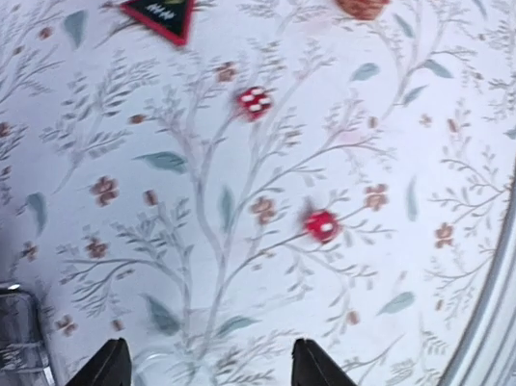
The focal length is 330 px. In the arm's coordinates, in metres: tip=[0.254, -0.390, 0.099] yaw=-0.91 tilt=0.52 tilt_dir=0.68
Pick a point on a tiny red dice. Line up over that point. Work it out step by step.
Tiny red dice: pixel (254, 101)
Spot straight below the gripper: (213, 289)
Error right in the picture ≈ 0.026 m
Error up in the picture ≈ 0.113 m
Picture right, in the arm's axes = (cos(yaw), sin(yaw)) = (cos(-0.91), sin(-0.91)) = (0.614, -0.790)
Picture up, in the arm's axes = (-sin(yaw), cos(yaw)) = (0.790, 0.614)
Move = error right · picture right + error up · picture up = 0.026 · (0.614, -0.790) + 0.113 · (0.790, 0.614) = (0.105, 0.049) m
New position = tip + move = (0.254, -0.390) + (0.105, 0.049) = (0.359, -0.341) m
Length of the move = √(0.105² + 0.049²) = 0.116 m
Lined up already (within 0.02 m)? 0.116 ≥ 0.02, so no
